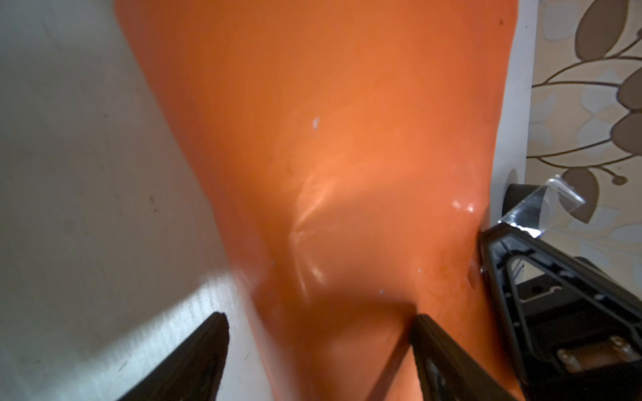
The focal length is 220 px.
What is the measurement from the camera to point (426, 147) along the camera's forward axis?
0.072 m

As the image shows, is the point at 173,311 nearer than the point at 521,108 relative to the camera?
Yes

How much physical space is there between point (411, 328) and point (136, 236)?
0.121 m

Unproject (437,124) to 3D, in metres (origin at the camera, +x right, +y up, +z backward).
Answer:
(0.038, 0.023, -0.073)

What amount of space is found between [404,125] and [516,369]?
0.527 feet

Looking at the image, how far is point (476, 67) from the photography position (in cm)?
7.1

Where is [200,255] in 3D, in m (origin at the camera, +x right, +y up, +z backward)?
(-0.059, -0.025, -0.110)

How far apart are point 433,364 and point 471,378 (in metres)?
0.017

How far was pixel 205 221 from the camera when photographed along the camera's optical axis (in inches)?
4.30

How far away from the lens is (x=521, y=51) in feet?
1.211

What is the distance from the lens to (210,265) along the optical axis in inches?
4.45

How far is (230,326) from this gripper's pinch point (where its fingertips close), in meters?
0.058

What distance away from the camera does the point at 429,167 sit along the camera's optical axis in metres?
0.075

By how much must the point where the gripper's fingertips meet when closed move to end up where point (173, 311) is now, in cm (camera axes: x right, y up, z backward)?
(-6.9, 0.2, -1.1)

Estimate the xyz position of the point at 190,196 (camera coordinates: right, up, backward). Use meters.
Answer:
(-0.061, 0.002, -0.104)

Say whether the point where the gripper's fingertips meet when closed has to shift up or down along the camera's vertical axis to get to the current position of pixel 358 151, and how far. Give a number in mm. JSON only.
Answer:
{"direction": "up", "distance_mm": 63}

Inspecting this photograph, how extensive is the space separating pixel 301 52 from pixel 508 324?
0.172 metres

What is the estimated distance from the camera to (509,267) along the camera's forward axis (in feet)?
0.417

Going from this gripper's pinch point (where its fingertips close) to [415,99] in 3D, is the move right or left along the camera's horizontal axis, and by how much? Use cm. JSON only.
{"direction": "right", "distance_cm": 2.9}

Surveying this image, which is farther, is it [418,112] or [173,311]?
[173,311]

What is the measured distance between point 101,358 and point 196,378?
52 mm

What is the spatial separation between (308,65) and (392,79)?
0.025m

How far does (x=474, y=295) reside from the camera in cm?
12.4

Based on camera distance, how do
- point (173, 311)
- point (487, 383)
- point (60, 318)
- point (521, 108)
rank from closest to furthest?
point (487, 383) → point (60, 318) → point (173, 311) → point (521, 108)

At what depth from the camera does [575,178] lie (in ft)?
1.538

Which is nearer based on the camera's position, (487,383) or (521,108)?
(487,383)

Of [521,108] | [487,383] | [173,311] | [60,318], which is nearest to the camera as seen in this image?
[487,383]
